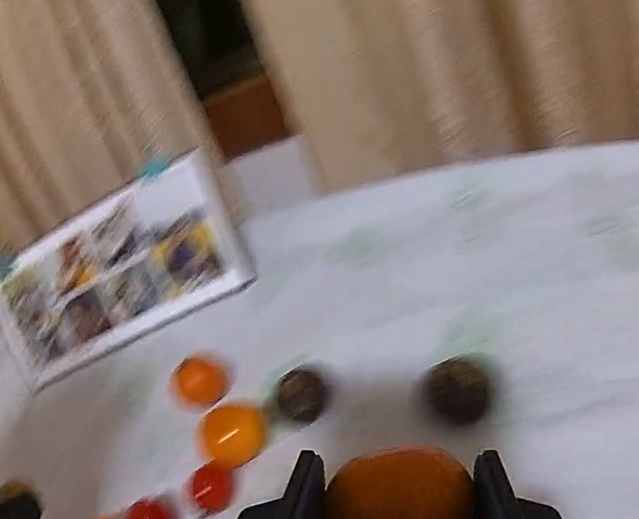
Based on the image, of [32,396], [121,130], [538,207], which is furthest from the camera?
[121,130]

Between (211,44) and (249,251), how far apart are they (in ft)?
2.143

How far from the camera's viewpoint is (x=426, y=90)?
0.609 metres

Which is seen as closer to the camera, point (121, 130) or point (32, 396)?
point (32, 396)

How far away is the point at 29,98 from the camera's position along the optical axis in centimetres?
72.5

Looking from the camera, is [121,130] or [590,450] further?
[121,130]

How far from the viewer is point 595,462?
0.175m

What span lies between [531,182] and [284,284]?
0.826 ft

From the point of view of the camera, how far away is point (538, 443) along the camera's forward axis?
0.652ft

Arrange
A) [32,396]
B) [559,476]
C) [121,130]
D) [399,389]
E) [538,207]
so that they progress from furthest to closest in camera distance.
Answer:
1. [121,130]
2. [32,396]
3. [538,207]
4. [399,389]
5. [559,476]

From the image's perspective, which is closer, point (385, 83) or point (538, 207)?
point (538, 207)

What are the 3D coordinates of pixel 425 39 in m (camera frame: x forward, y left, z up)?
(0.563, -0.121, 0.282)

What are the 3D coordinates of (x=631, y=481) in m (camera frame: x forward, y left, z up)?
(0.158, -0.130, -0.090)

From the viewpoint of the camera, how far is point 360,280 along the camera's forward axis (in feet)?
1.303

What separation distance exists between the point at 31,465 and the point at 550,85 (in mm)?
717

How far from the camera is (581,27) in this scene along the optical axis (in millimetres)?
591

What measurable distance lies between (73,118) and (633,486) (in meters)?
0.822

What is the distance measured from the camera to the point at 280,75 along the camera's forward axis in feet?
2.124

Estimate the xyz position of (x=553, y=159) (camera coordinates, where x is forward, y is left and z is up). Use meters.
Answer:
(0.440, -0.226, 0.107)

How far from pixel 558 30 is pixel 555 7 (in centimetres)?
3.7

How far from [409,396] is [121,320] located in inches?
13.28

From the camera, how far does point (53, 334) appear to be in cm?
48.1

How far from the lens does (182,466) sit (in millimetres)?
285
